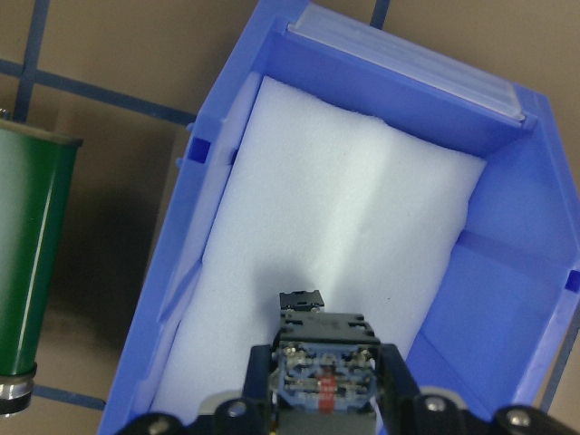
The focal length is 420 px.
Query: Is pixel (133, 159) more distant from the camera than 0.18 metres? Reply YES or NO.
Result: YES
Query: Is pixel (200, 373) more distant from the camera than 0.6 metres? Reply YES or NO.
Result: NO
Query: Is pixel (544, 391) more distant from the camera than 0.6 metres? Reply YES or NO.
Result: NO
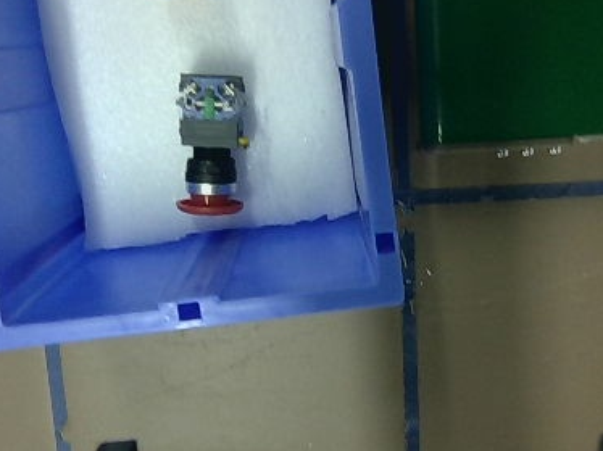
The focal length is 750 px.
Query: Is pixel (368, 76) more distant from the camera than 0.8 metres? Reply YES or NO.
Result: NO
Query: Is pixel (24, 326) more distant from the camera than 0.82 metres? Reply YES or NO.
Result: NO
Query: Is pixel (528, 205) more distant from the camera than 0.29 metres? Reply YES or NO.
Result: YES
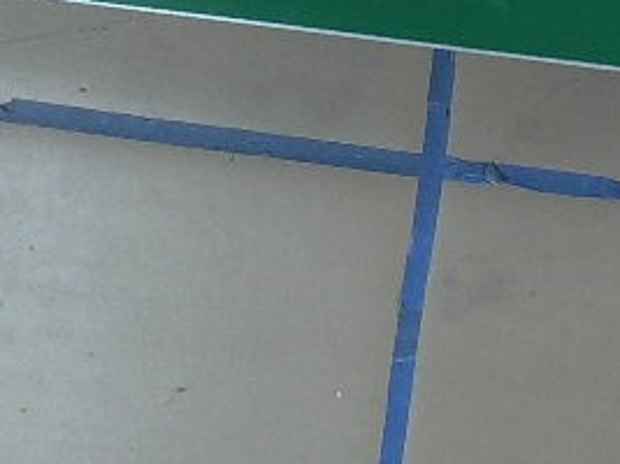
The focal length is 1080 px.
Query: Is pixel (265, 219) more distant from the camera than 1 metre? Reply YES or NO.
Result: NO
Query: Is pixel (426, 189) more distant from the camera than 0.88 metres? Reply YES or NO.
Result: NO
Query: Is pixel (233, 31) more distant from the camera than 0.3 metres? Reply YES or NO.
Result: YES
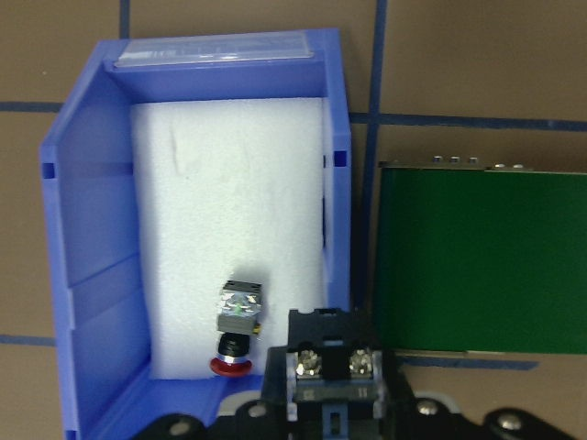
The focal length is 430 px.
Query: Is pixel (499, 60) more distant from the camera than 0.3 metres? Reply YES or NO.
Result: YES
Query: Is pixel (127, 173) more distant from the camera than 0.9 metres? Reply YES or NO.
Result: NO
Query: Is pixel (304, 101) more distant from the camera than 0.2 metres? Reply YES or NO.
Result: YES
